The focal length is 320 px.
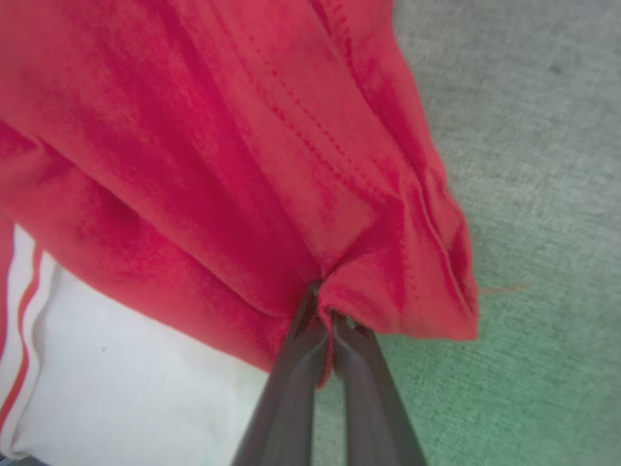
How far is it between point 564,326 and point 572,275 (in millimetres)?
15

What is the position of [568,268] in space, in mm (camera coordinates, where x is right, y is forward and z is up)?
(69, 82, -10)

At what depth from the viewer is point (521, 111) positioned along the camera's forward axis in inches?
3.13

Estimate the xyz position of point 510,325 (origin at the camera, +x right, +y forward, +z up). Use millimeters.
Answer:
(56, 88, -26)

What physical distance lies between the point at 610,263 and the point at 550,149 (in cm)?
3.4

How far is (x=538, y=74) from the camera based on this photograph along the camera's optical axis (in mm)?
77

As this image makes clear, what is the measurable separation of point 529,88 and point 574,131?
0.051 ft

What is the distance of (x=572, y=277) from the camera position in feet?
0.27

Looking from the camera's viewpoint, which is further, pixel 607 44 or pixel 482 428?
pixel 482 428

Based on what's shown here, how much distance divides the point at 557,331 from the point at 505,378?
2.0 cm

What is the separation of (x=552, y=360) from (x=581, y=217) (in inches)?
1.60

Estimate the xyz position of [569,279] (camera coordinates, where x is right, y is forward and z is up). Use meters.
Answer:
(0.070, 0.082, -0.013)

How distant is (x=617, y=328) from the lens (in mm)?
80

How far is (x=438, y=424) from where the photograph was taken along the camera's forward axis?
0.317 feet

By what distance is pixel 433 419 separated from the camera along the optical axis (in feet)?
0.32

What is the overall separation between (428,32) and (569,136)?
45 millimetres

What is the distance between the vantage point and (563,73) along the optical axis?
76mm

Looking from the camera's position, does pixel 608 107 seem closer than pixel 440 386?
Yes

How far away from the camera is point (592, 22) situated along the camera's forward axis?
0.07m

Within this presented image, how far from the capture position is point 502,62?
79mm

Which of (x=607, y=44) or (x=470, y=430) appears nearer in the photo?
(x=607, y=44)
